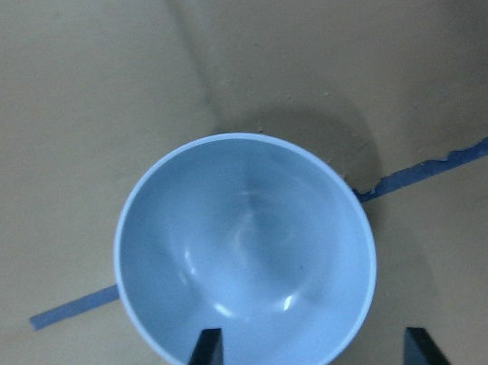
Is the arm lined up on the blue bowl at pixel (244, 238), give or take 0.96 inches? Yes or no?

No

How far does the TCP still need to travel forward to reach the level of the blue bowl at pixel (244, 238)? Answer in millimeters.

124

